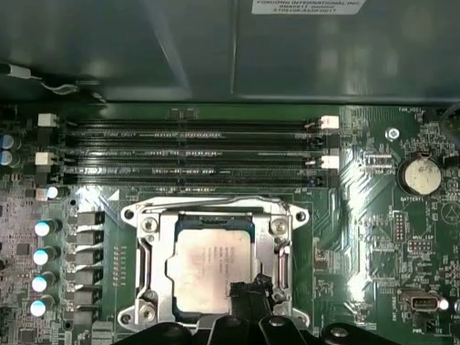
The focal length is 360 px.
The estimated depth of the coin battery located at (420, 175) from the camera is 19.7 cm.
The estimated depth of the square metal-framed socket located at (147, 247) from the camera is 19.5 cm.
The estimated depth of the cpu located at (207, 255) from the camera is 19.2 cm.
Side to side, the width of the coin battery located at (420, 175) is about 2.3 cm.
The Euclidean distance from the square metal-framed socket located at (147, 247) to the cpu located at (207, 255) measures 3.3 cm.
